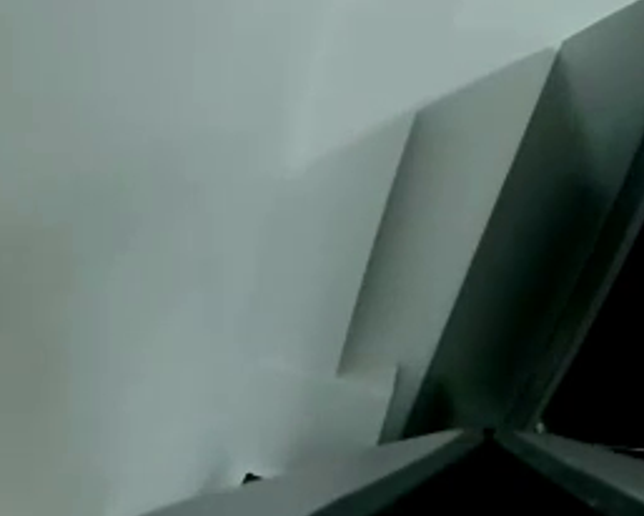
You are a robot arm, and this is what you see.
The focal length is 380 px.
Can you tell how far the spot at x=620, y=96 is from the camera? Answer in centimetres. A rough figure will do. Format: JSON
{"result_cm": 25}

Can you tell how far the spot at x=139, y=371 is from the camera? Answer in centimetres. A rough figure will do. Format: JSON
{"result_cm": 55}

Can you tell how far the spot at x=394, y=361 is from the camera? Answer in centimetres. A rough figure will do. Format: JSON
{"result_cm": 74}

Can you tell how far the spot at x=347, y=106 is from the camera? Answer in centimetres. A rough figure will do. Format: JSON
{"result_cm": 53}

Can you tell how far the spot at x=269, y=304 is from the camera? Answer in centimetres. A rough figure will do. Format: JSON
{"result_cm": 66}

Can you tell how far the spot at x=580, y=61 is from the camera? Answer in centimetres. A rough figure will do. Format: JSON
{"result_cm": 37}

